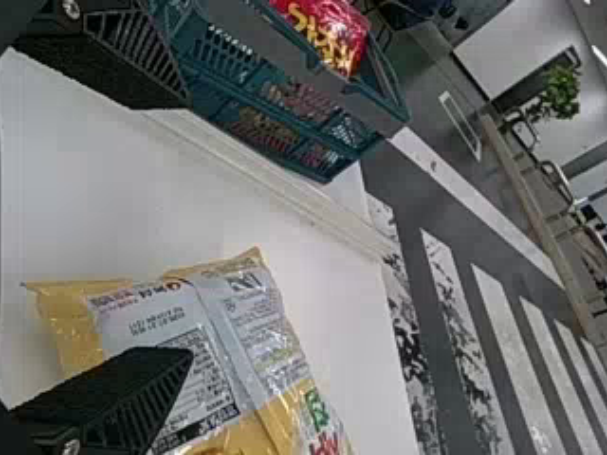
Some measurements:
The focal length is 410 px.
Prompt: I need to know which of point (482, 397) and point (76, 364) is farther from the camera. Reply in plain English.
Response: Point (482, 397) is deeper.

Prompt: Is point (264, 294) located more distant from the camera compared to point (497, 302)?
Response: no

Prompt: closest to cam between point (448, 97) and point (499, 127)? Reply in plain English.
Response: Point (448, 97), I think.

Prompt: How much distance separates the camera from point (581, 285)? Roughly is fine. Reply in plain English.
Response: 5.8 metres from the camera.

